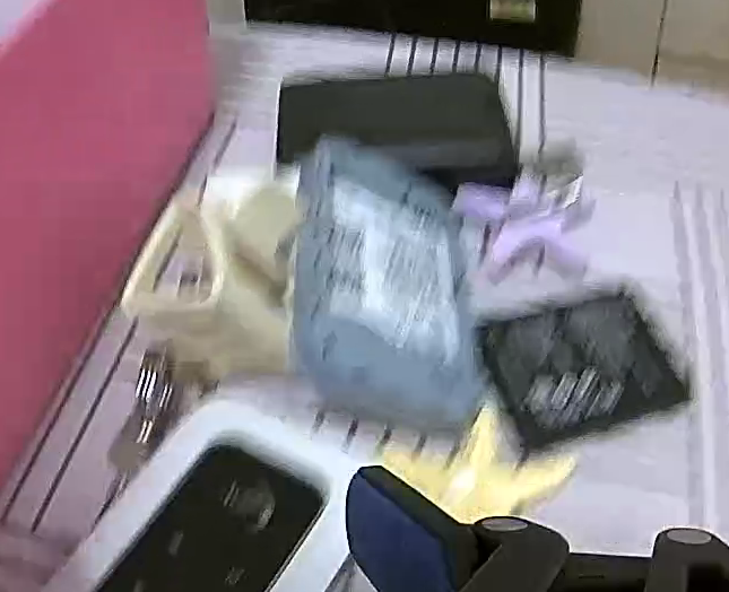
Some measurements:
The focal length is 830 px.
How far is the point at (315, 315) from where the picture was taken? Use a full sentence.
=> Measured from the camera, the point at (315, 315) is 22.0 cm away.
Judging by depth only, is the point at (271, 3) nearer to the viewer than the point at (29, 64)?
=> No.
Judging from the image, how far is the point at (141, 528) from the point at (271, 3)? Use a full sentence.
=> In the real scene, the point at (141, 528) and the point at (271, 3) are separated by 72.5 cm, point to point.
What is the Euclidean distance between the point at (315, 315) and the point at (259, 102)? Use a full sentence.
=> As the crow flies, the point at (315, 315) to the point at (259, 102) is 16.1 cm.
Okay, the point at (141, 528) versus the point at (259, 102): which one's closer to the camera? Use a full sentence.
=> Of the point at (141, 528) and the point at (259, 102), nearest the camera position is the point at (141, 528).
Determine whether the point at (85, 431) is located at a distance greater than 40 cm from the camera.
=> No.
